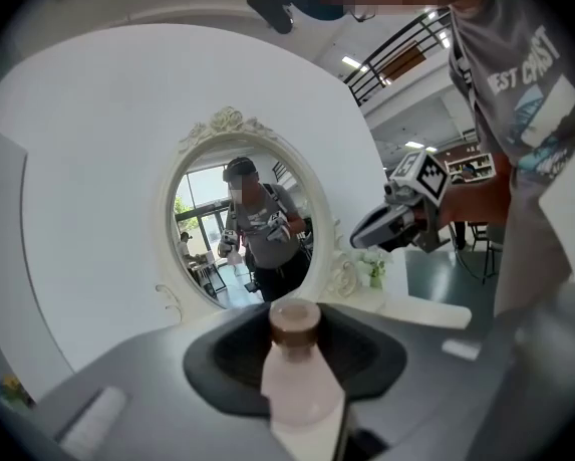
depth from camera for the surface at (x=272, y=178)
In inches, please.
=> Close to 20.0 inches.
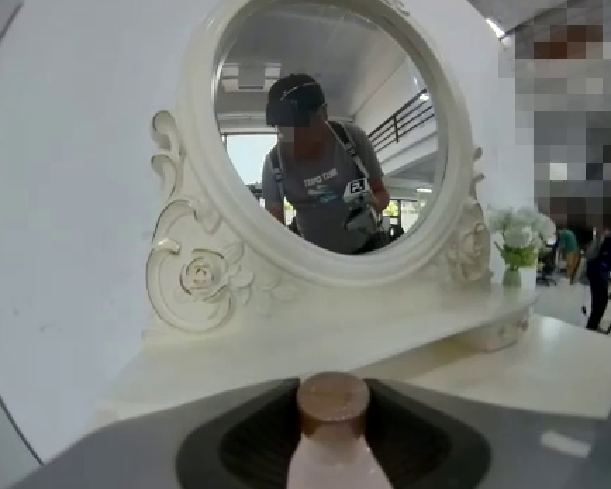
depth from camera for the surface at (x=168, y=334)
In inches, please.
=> Close to 10.1 inches.
